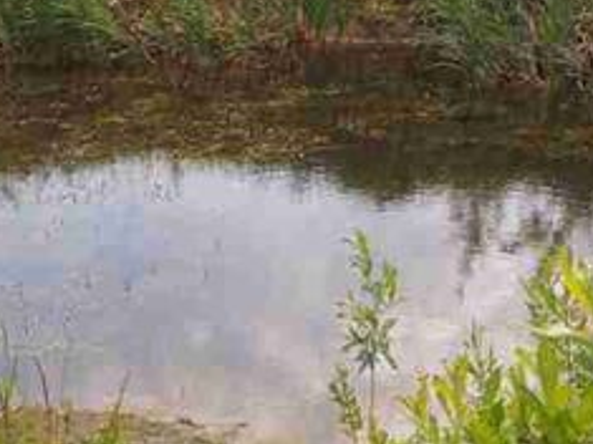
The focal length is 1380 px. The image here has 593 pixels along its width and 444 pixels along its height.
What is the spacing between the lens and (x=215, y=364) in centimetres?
579

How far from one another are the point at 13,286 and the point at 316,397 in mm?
2024

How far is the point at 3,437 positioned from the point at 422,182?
176 inches

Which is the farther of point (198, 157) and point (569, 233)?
point (198, 157)

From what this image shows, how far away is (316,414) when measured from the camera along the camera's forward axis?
523cm

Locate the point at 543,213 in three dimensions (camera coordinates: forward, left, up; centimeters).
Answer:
(753, -135, 5)

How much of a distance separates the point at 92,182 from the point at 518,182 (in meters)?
2.63

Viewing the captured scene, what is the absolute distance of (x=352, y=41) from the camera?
36.4 ft

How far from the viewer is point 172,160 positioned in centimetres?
903

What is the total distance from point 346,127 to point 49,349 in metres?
4.00

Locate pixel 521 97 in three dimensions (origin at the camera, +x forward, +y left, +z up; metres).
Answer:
(9.77, -1.59, 0.89)

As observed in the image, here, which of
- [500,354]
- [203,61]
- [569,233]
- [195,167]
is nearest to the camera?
[500,354]

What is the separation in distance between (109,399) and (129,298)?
113 cm

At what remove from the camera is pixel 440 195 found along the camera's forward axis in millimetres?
8025

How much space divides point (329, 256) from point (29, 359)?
183 cm

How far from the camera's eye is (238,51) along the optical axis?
34.9 feet

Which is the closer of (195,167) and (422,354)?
(422,354)

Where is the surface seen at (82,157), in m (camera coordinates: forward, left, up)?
(9.18, 1.43, 0.43)

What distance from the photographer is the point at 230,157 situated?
29.6 ft

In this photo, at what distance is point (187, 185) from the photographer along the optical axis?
335 inches

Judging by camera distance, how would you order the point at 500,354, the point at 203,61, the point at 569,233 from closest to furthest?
the point at 500,354 < the point at 569,233 < the point at 203,61

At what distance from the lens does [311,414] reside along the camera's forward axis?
17.2 feet

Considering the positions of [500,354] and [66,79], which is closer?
[500,354]
